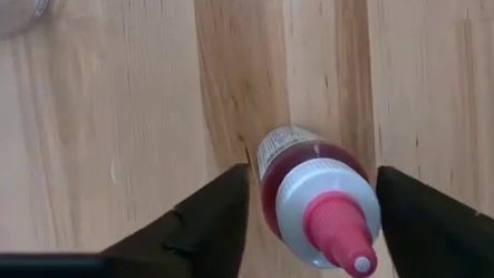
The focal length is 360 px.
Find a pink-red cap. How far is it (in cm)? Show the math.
Pixel: (337, 231)
Opposite edges: (323, 255), (364, 214)
Apparent size = sqrt((364 - 323)^2 + (255 - 214)^2) = 58 px
Actual size: about 1.3 cm
Distance = focal length * actual size / apparent size = 360 * 1.3 / 58 = 8.1 cm
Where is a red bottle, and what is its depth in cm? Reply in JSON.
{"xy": [320, 203], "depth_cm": 8.8}
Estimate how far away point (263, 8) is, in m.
0.186
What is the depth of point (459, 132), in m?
0.202
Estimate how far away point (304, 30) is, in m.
0.189
